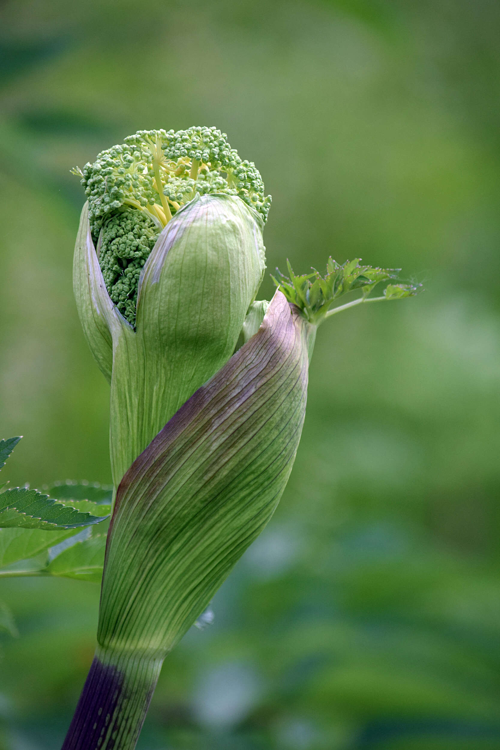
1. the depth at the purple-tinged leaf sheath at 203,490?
About 20.5 centimetres.
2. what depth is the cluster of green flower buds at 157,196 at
About 22.0 centimetres.
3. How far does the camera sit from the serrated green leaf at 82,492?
About 24.1 centimetres.
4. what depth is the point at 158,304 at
About 20.8 centimetres.
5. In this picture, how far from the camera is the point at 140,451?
About 21.4 centimetres.
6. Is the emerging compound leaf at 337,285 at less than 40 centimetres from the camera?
Yes.
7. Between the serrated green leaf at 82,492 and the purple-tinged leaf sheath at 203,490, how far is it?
About 5.2 centimetres.
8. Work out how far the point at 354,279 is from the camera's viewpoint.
About 22.6 centimetres.
